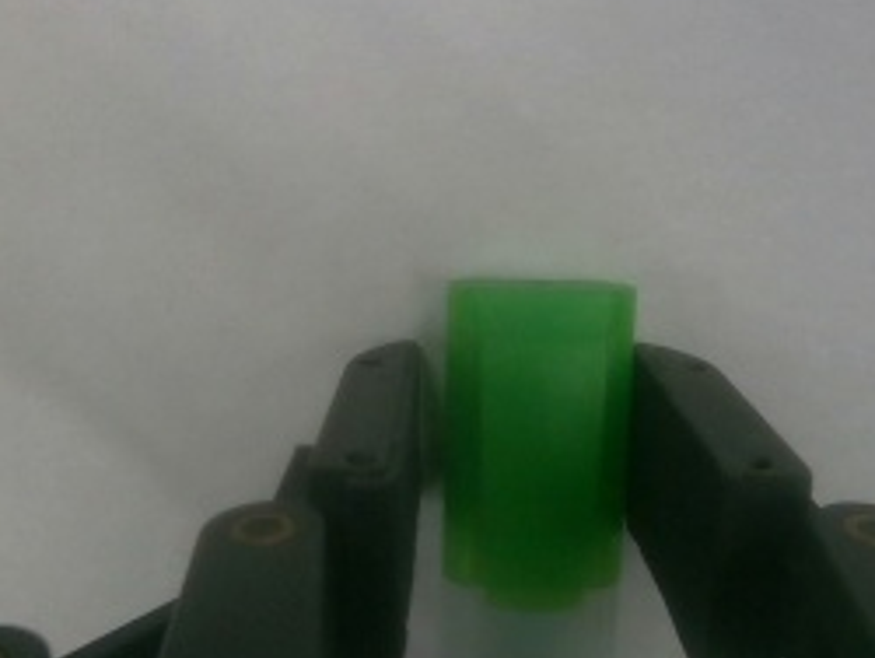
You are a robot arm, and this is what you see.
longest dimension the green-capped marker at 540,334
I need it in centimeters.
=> 3.7 centimeters
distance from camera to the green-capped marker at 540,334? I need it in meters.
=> 0.081 meters
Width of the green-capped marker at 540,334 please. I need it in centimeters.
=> 2.0 centimeters
